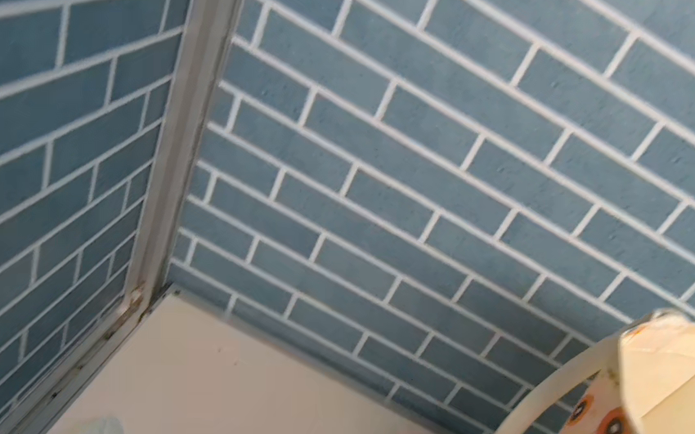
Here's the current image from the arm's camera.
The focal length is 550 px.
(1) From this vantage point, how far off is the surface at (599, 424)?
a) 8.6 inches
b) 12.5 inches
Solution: b
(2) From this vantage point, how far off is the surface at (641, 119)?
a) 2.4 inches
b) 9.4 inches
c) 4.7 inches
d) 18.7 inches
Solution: d
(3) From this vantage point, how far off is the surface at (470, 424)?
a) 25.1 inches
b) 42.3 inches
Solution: a
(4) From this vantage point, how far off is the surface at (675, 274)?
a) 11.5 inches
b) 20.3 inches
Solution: b
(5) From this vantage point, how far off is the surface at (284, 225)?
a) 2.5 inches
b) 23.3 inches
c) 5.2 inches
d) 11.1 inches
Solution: b
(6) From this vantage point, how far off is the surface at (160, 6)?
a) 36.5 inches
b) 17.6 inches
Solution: b
